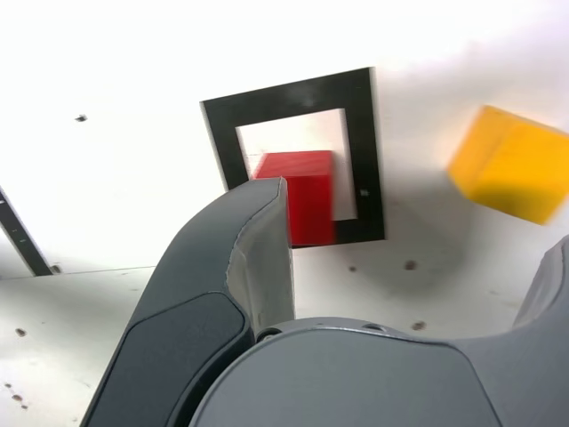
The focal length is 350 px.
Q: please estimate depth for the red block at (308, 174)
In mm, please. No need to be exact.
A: Estimated at 172 mm.
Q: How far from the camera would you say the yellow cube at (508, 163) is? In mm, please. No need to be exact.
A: That's 155 mm.
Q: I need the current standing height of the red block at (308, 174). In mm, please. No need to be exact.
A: It's 44 mm tall.
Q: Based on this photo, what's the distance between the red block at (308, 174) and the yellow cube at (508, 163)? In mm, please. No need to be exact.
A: Close to 91 mm.
